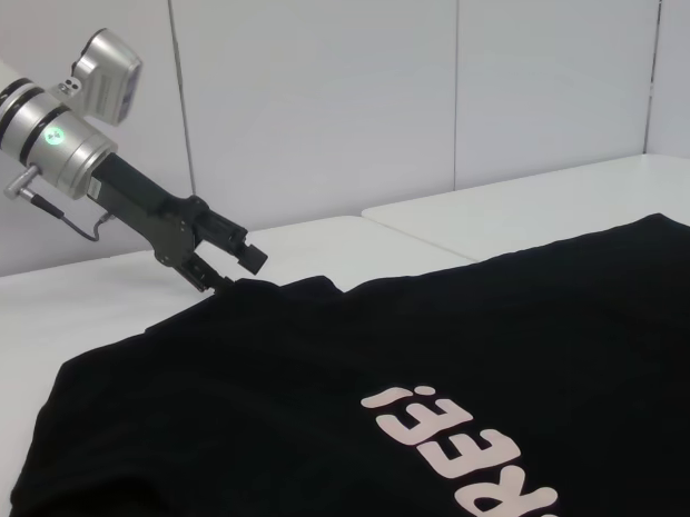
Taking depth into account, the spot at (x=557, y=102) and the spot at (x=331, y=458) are 0.842 metres apart.
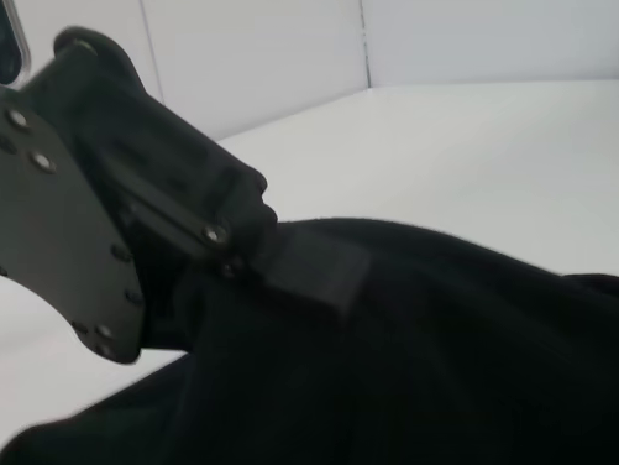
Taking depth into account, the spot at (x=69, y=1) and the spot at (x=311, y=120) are 0.352 metres apart.
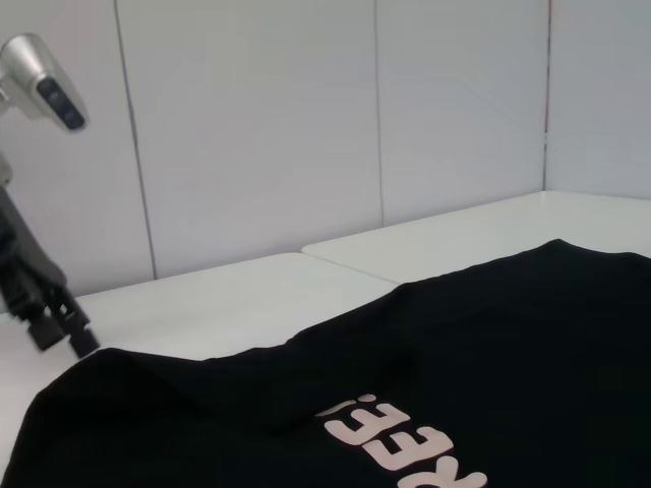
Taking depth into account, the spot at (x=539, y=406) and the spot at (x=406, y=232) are 0.576 metres apart.
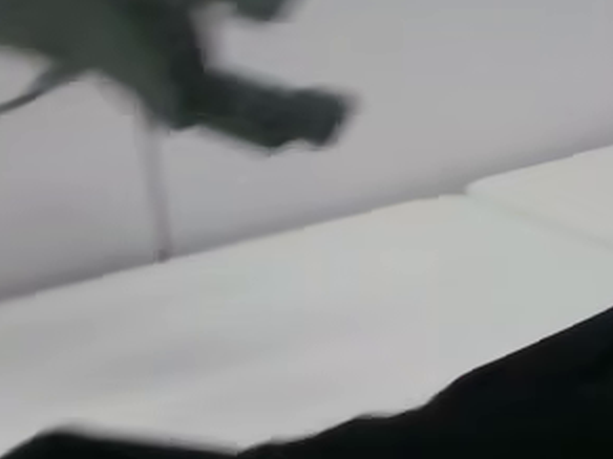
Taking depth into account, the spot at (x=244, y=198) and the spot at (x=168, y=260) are 0.068 metres apart.
